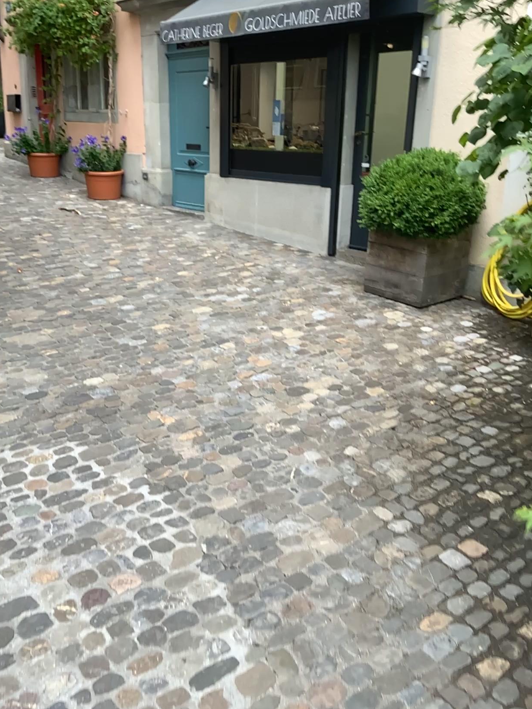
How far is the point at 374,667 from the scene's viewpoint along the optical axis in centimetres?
205

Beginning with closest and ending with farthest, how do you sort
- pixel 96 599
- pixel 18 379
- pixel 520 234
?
pixel 520 234 < pixel 96 599 < pixel 18 379

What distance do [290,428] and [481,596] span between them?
52.0 inches

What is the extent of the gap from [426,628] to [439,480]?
93 cm

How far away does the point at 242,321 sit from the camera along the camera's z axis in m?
4.85

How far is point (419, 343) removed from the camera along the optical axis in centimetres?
462

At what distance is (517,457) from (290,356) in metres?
1.54

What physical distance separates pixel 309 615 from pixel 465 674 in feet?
1.59

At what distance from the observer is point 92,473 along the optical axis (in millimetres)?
2940

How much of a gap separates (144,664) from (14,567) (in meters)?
0.64

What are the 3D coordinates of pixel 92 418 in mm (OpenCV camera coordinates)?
(-856, 317, 3406)

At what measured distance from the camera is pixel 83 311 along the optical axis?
16.0 feet

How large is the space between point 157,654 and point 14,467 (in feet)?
4.14

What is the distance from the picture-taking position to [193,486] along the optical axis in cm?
290

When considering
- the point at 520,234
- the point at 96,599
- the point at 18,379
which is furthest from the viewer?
the point at 18,379

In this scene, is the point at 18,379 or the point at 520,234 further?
the point at 18,379

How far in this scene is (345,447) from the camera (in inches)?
129

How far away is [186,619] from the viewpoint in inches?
85.5

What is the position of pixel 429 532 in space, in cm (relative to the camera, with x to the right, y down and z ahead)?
(62, 68, 267)

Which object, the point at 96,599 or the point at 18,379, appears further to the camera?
the point at 18,379

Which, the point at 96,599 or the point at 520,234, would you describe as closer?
the point at 520,234

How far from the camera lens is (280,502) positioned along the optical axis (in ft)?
9.27

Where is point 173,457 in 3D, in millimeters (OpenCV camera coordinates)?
(-415, 463, 3110)
